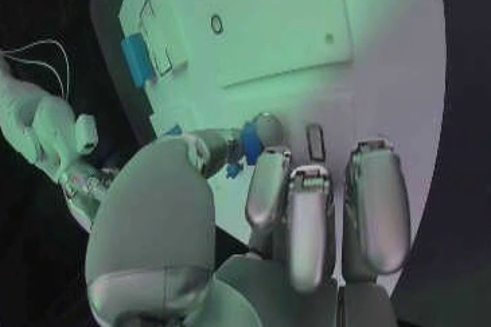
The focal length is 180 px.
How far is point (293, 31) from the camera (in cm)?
9.4
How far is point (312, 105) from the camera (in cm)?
11.1
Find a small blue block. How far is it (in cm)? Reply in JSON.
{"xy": [136, 51], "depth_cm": 21.4}
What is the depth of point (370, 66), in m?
0.08
